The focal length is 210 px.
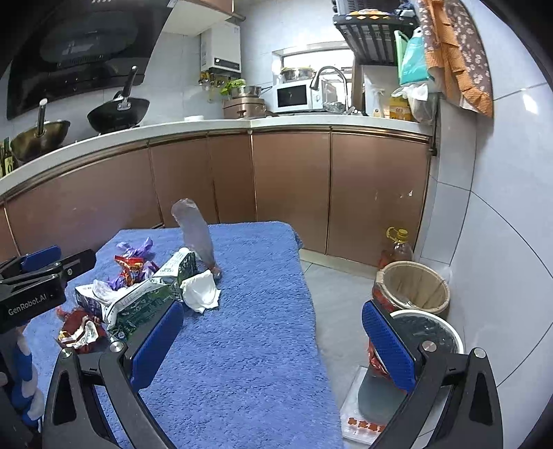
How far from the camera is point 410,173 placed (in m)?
0.724

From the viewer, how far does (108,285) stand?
29.0 centimetres

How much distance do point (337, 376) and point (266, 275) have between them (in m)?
0.504

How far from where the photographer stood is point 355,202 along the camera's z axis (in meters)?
0.918

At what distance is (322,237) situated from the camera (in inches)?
43.21

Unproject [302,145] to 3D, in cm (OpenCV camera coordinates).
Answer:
(14.1, -45.2, 94.0)

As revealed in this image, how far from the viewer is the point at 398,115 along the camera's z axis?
0.959 m

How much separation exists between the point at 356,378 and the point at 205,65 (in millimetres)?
1995

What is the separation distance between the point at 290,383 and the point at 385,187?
0.864 meters

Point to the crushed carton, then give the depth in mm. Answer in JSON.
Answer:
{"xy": [141, 304], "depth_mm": 231}

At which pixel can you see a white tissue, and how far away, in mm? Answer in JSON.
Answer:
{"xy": [200, 294], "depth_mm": 305}

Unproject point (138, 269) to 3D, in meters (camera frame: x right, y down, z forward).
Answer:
(-0.263, 0.058, 0.352)

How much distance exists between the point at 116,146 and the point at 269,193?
817 mm

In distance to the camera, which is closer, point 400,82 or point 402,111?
point 400,82

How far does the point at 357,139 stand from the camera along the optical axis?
78.9cm

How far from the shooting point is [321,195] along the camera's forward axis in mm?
1002

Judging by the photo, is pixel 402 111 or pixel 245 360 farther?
pixel 402 111

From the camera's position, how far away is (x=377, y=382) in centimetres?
38.0

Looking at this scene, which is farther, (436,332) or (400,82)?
(400,82)
